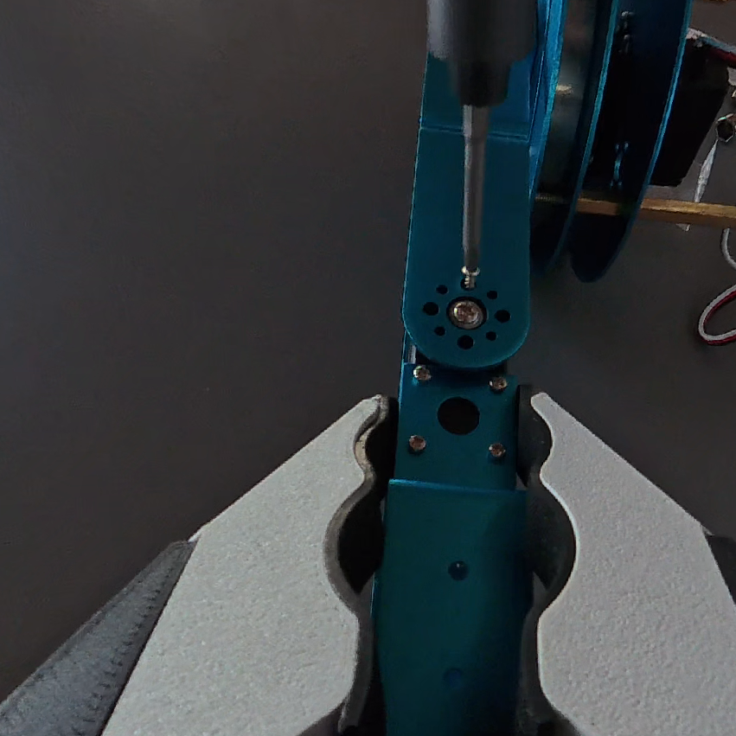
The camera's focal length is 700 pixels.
Query: depth of the small screw @ (470,272)
No need to be exact.
Result: ~0.14 m
Query: depth of the dark grey table @ (80,189)
No need to be exact.
Result: ~0.28 m
Query: depth of pixel (598,169)
No need to be exact.
Result: ~0.19 m
